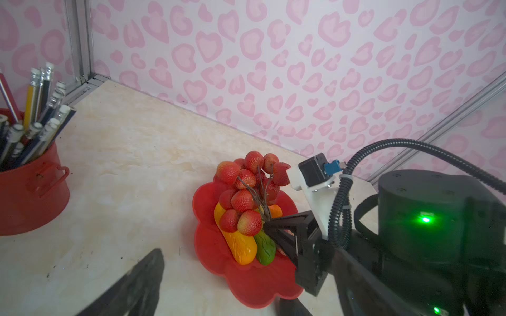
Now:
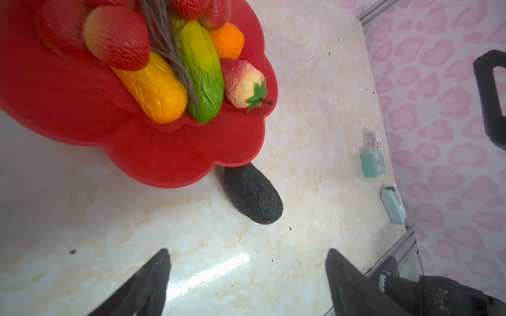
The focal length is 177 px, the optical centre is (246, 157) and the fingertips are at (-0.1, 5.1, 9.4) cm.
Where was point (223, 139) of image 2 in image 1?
[277, 278]
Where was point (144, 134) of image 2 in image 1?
[235, 271]
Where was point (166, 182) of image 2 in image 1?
[251, 303]
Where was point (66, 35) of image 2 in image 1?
[229, 222]
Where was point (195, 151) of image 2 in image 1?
[262, 285]
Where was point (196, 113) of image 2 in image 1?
[261, 259]
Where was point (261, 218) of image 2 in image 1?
out of view
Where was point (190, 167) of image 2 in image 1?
[261, 295]
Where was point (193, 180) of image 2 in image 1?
[264, 305]
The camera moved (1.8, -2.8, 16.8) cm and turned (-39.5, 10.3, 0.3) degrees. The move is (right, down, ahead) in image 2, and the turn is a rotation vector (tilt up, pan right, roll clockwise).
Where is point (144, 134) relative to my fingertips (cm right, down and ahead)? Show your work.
In image 1: (235, 271)
Lens distortion: small
Without the rotation = (235, 271) rotated by (39.5, -10.3, -0.3) degrees = (206, 137)
Shift in x = 206 - 144 = 62 px
Pixels from centre = 206 - 246 = -40 px
Depth = (focal length * move right - pixels from centre * move ahead) / shift = (177 * 1.8 - (-40) * 16.8) / 62 = (318.6 - (-672)) / 62 = 990.6 / 62 = 16.0 cm
Right of the camera: about -9.2 cm
Down from the camera: about -1.9 cm
Offset = (right, down, depth) - fingertips = (-9.2, -1.9, 16.0) - (-0.1, 5.1, 9.4) = (-9.1, -7.0, 6.6) cm
Would closing now pinch that exact spot? no
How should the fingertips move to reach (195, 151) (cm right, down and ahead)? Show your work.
In image 1: (262, 285)
Lens distortion: small
Without the rotation = (262, 285) rotated by (39.5, -10.3, -0.3) degrees = (229, 146)
Shift in x = 229 - 195 = 34 px
Pixels from centre = 229 - 246 = -17 px
Depth = (focal length * move right - pixels from centre * move ahead) / shift = (177 * 1.8 - (-17) * 16.8) / 34 = (318.6 - (-285.6)) / 34 = 604.2 / 34 = 17.8 cm
Right of the camera = (x - centre x) * depth / focal length = (195 - 246) * 17.8 / 177 = -5.1 cm
Down from the camera = (y - centre y) * depth / focal length = (151 - 157) * 17.8 / 177 = -0.6 cm
Offset = (right, down, depth) - fingertips = (-5.1, -0.6, 17.8) - (-0.1, 5.1, 9.4) = (-5.0, -5.7, 8.4) cm
Would closing now pinch that exact spot? no
